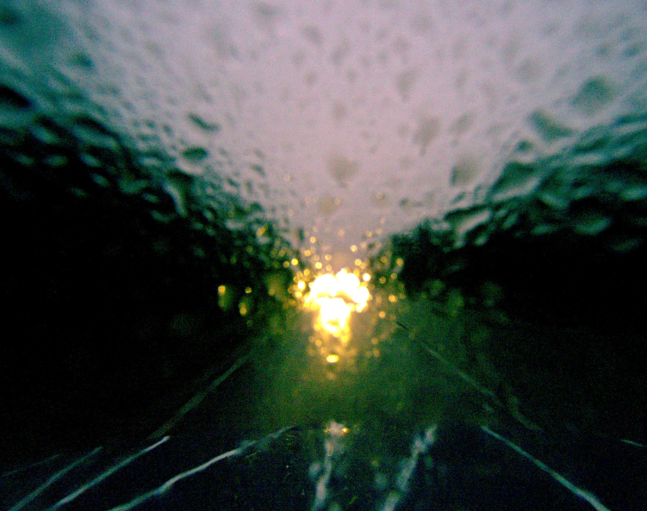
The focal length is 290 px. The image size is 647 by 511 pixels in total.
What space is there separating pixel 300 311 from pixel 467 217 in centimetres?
2192

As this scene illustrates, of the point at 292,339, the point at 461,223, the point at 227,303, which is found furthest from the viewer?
the point at 461,223

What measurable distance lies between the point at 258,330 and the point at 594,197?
606 inches

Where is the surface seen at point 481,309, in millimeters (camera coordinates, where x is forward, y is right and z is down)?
(13295, 7603, 2618)

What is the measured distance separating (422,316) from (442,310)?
195 cm

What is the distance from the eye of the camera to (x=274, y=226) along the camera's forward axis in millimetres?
63919

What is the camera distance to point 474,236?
23.7 metres

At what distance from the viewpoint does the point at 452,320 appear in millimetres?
10171

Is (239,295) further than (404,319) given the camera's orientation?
Yes

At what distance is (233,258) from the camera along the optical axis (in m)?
21.0

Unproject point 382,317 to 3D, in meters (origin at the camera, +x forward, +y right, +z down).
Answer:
(11.96, 2.50, 2.65)

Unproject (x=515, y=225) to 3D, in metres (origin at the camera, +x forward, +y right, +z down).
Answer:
(19.00, 13.00, -1.98)

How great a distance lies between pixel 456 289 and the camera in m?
22.2

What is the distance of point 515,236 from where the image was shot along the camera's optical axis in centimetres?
1831

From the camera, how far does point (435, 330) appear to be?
28.1ft

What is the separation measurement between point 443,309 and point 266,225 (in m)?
59.4

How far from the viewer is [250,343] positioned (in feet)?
25.5

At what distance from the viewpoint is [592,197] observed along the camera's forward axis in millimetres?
12836

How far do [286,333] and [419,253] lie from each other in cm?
3087

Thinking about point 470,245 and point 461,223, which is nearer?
point 470,245

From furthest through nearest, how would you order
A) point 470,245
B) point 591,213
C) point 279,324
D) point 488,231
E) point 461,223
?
1. point 461,223
2. point 470,245
3. point 488,231
4. point 591,213
5. point 279,324

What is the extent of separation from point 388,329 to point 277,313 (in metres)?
6.77

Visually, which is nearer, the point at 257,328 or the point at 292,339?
the point at 292,339
